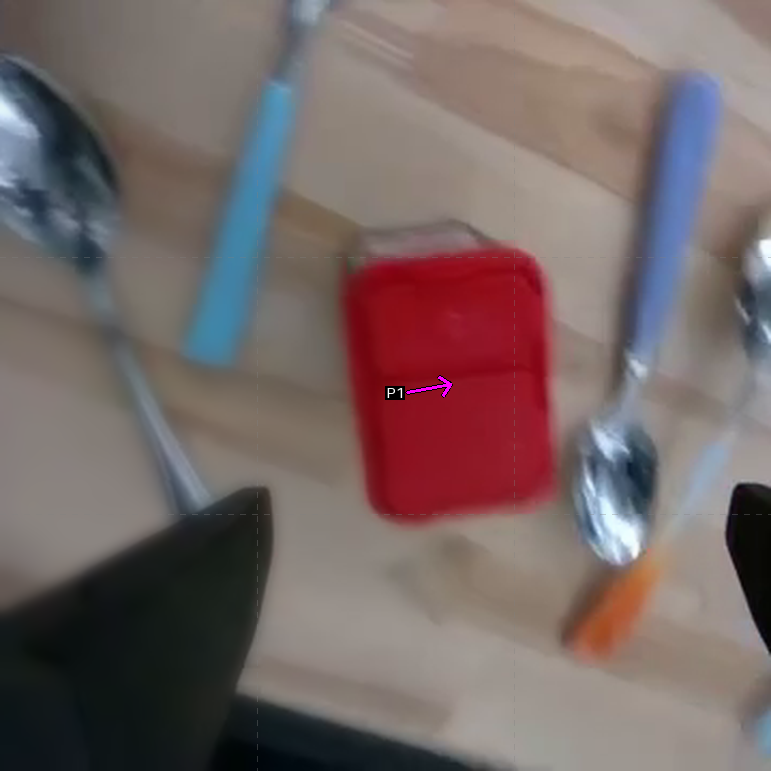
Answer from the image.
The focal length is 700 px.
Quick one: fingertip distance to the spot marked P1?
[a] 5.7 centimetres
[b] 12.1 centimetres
a
